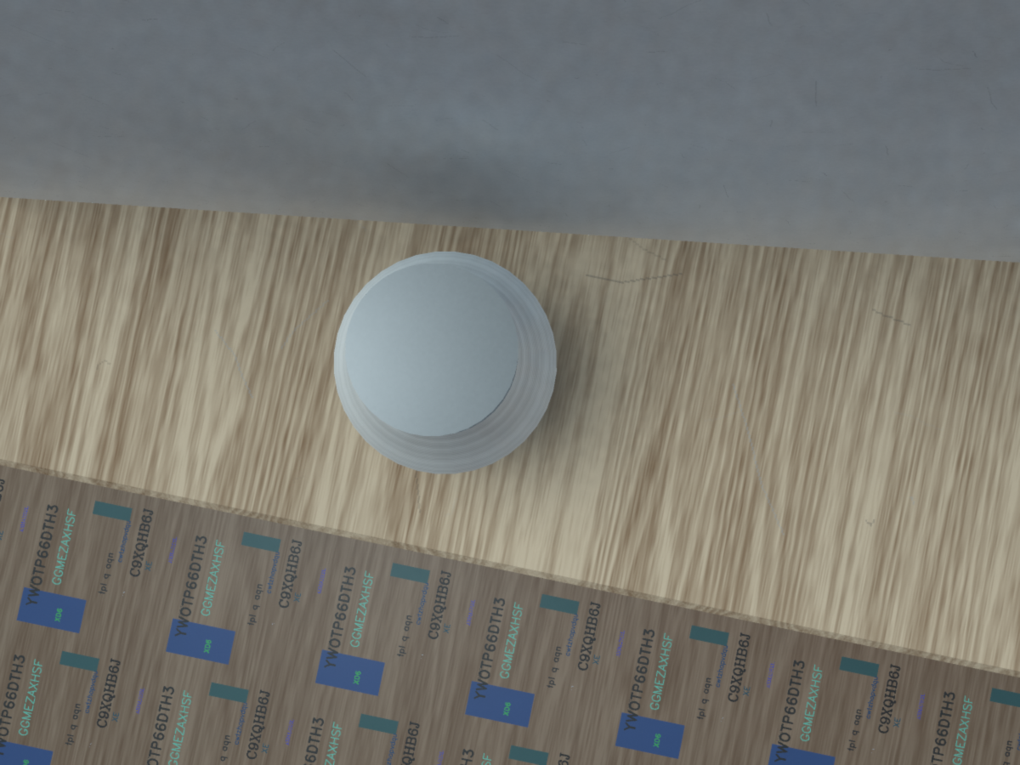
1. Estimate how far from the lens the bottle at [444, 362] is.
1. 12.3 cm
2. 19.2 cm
2
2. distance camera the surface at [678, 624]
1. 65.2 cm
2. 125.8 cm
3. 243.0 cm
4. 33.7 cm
2
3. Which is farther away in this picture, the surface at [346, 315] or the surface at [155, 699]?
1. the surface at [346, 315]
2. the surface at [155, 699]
2
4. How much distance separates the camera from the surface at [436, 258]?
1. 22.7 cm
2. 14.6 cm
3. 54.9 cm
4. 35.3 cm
1
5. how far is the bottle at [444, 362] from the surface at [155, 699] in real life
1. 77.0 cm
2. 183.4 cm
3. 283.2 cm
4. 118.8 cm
4
